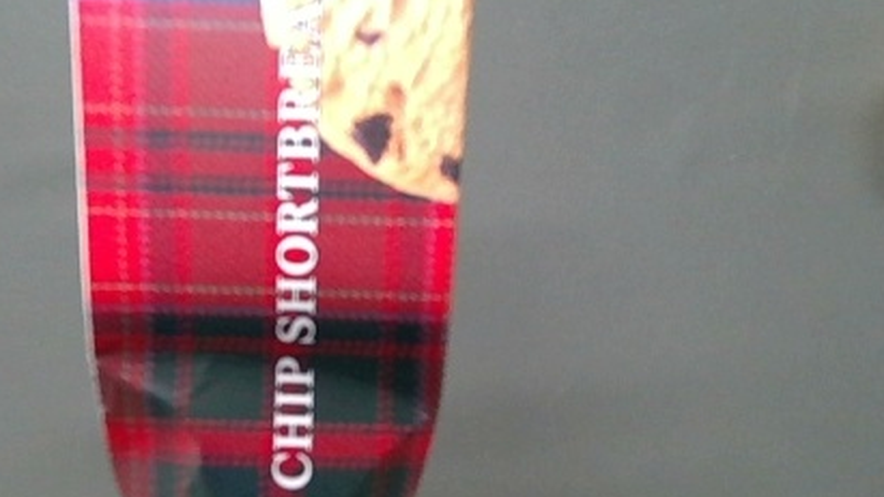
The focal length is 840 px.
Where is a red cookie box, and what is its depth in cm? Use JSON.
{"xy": [272, 349], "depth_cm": 8.2}
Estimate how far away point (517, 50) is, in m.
0.40
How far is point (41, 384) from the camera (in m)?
0.42
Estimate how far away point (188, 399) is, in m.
0.08
